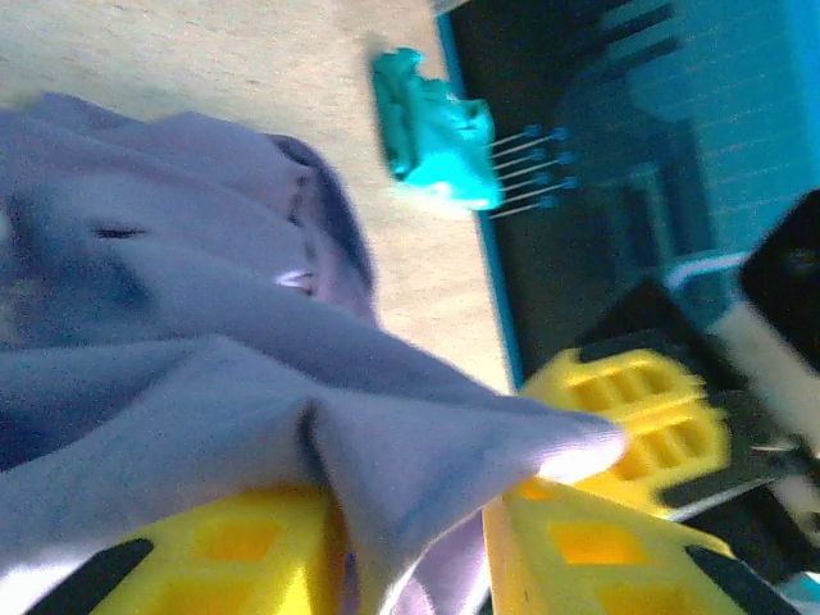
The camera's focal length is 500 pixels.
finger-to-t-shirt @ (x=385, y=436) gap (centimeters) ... 2.1
